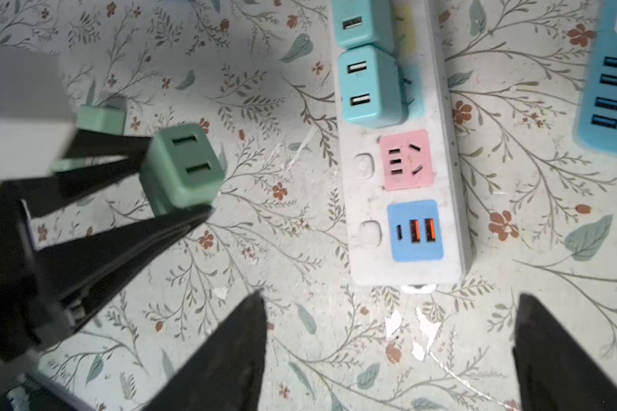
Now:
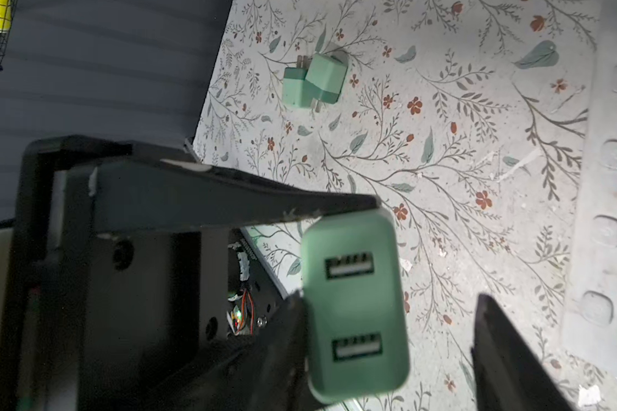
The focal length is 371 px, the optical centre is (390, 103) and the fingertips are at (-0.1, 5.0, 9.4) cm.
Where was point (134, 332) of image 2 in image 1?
out of view
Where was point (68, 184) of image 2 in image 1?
out of view
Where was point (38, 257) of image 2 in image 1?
out of view
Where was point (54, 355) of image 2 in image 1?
out of view
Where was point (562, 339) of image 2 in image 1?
[353, 277]
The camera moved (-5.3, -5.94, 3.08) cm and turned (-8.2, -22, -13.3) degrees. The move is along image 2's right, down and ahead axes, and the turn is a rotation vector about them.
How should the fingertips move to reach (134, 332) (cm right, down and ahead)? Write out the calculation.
In image 1: out of view, so can't triangulate
Depth ≈ 11.2 cm
Right of the camera ≈ -7.7 cm
Down from the camera ≈ 6.5 cm
Offset = (right, down, depth) - fingertips = (-7.7, 6.5, 11.2) - (-0.1, 5.0, 9.4) = (-7.6, 1.5, 1.8) cm
If I closed now, would that point be between the fingertips? no
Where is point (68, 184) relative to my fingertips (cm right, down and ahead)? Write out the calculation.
In image 1: out of view, so can't triangulate
Depth ≈ 10.3 cm
Right of the camera ≈ -9.0 cm
Down from the camera ≈ 2.1 cm
Offset = (right, down, depth) - fingertips = (-9.0, 2.1, 10.3) - (-0.1, 5.0, 9.4) = (-8.9, -2.9, 0.9) cm
If I closed now, would that point be between the fingertips? no
